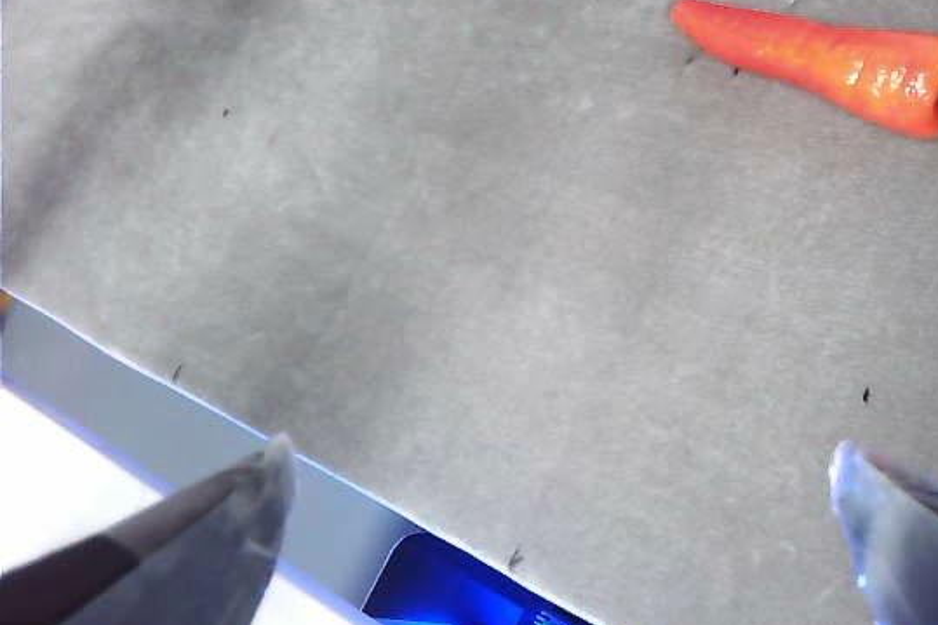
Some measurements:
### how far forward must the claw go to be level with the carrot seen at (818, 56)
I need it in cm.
approximately 23.5cm

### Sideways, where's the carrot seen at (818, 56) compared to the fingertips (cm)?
right 10.6cm

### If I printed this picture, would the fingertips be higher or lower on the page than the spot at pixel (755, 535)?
higher

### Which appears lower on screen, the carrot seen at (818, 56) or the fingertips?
the fingertips

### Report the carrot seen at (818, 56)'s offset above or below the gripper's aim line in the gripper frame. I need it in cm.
up 5.3cm

